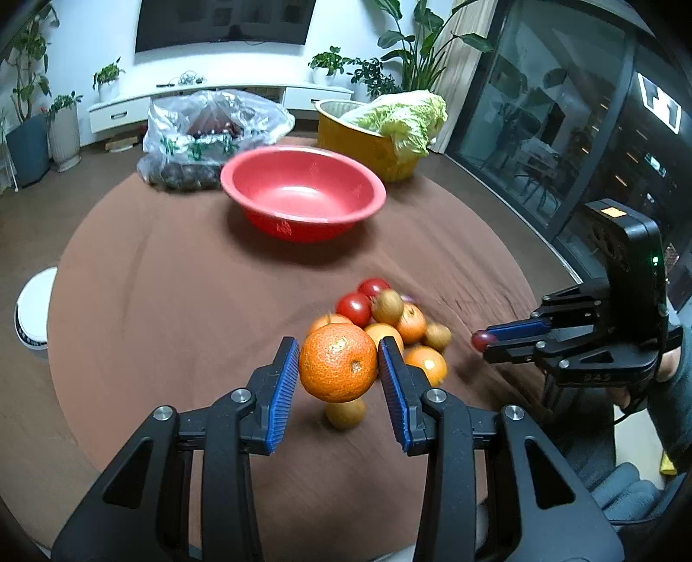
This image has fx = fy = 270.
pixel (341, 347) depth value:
11 centimeters
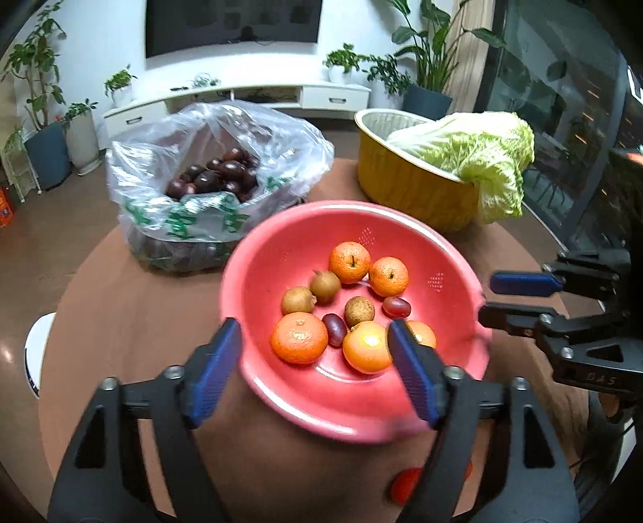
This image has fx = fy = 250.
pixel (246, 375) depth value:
11 centimeters
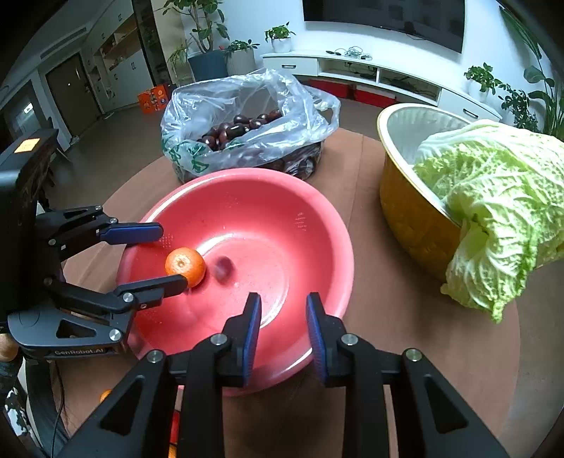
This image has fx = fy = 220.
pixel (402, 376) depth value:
6 centimeters
